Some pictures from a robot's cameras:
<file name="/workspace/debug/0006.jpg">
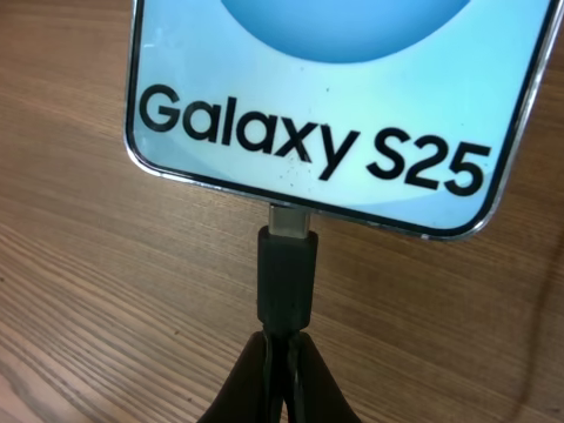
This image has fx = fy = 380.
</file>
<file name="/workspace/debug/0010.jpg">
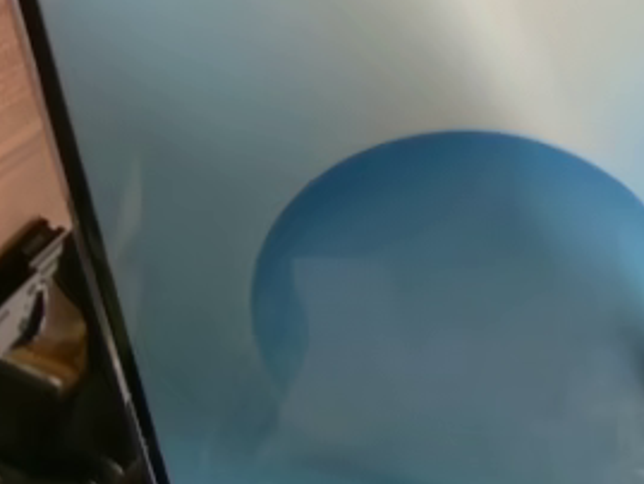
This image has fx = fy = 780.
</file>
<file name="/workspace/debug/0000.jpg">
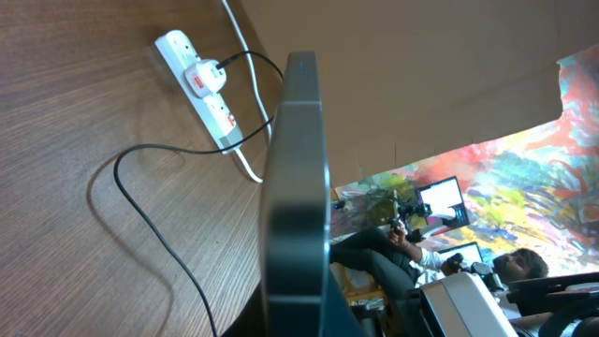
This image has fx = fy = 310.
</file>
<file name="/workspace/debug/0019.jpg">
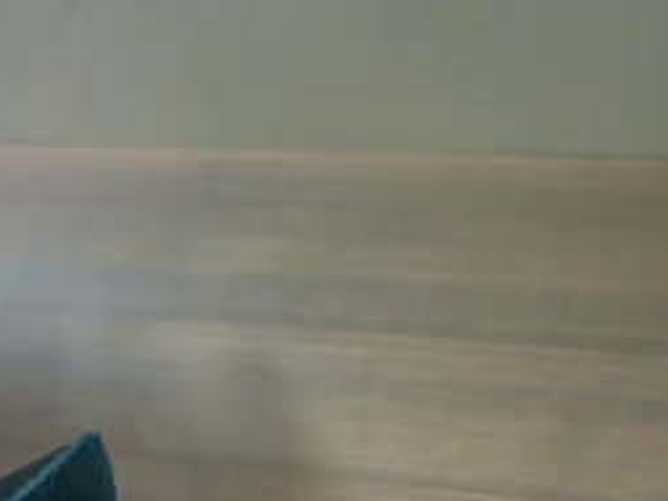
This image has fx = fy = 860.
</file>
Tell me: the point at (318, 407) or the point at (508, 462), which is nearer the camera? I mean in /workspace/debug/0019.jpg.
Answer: the point at (508, 462)
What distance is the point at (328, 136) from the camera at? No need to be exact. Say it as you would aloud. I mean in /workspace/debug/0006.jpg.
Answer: seven centimetres
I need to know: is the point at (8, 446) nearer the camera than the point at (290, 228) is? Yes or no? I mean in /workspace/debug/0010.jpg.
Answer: no
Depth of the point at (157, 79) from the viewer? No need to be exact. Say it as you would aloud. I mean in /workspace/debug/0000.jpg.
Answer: forty-three centimetres
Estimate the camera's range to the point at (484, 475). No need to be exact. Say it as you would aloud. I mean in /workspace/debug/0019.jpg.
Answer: thirty-six centimetres
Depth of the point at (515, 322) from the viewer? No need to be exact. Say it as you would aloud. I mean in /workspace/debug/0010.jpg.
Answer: seven centimetres
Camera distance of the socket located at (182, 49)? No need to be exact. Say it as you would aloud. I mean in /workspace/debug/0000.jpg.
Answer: forty-six centimetres
